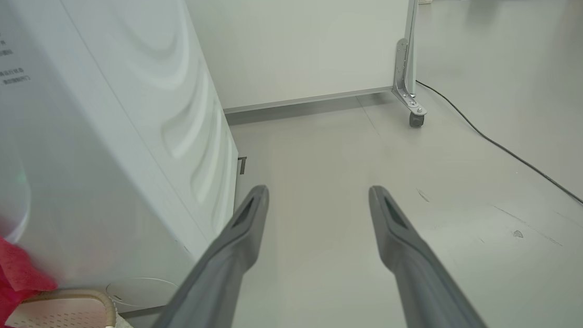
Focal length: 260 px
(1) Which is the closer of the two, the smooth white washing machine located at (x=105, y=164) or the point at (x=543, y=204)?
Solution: smooth white washing machine located at (x=105, y=164)
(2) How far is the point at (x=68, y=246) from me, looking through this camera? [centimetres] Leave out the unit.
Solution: 30.8
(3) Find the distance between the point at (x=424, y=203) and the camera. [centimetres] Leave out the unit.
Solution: 56.2
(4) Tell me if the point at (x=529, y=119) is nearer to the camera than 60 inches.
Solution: yes
